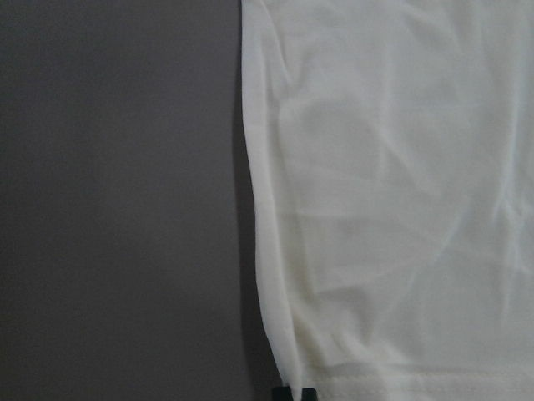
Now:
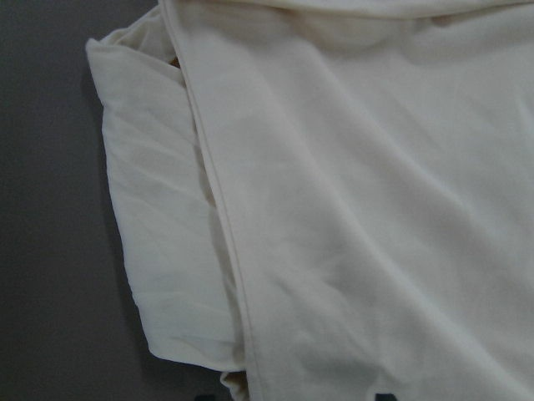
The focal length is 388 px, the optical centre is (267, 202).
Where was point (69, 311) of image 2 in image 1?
[66, 268]
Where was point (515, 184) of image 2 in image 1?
out of view
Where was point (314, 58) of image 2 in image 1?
out of view
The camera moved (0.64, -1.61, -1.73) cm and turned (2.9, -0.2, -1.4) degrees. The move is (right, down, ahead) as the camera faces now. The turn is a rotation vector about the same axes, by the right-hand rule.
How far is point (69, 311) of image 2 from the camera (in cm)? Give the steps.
In image 1: (66, 268)
Lens distortion: small
Without the rotation = (66, 268) rotated by (-2.9, 0.2, 1.4) degrees = (64, 283)
Shift in y = 283 - 311 = -28 px
Pixels from centre = 283 - 202 = 81 px
Depth = (focal length * move down - pixels from centre * move ahead) / shift = (388 * (-1.61) - 81 * (-1.73)) / (-28) = (-624.68 - (-140.13)) / (-28) = -484.55 / (-28) = 17.3 cm
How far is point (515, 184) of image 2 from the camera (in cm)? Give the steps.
In image 1: out of view, so can't triangulate
Estimated depth ≈ 19.2 cm
